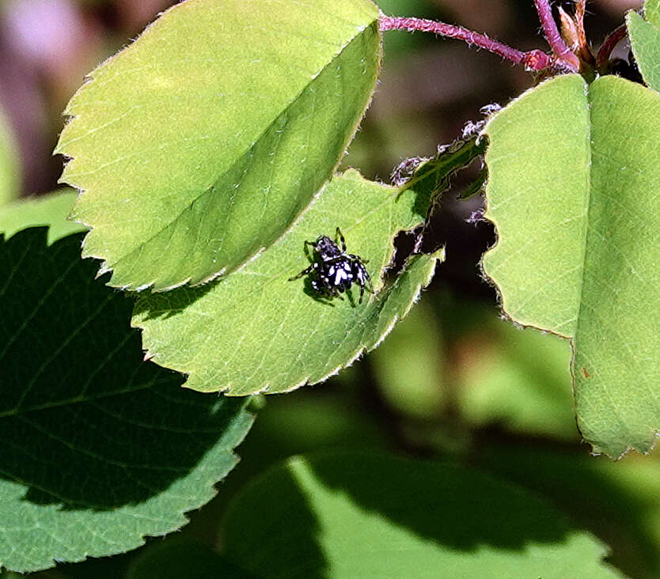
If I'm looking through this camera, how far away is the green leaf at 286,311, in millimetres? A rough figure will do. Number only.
122
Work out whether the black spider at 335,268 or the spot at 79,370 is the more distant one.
spot at 79,370
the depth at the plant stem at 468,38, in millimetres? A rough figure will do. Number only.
120
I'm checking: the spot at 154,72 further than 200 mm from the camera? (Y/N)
N
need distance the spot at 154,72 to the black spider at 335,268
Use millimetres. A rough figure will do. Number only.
21
